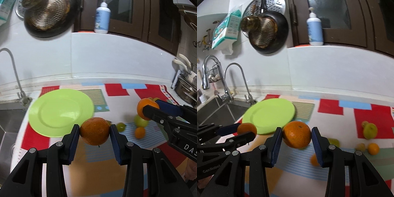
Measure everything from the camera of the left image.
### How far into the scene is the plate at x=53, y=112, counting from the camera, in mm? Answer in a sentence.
The z-distance from the camera to the plate at x=53, y=112 is 282 mm.

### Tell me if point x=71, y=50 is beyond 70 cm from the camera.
No

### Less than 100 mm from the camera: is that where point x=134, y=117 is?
No

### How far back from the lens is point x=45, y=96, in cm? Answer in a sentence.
The camera sees point x=45, y=96 at a depth of 32.6 cm.

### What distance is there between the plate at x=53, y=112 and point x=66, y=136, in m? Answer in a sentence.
The 3D distance between the plate at x=53, y=112 and point x=66, y=136 comes to 0.224 m.

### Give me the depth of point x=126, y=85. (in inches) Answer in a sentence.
Point x=126, y=85 lies at roughly 17.9 in from the camera.

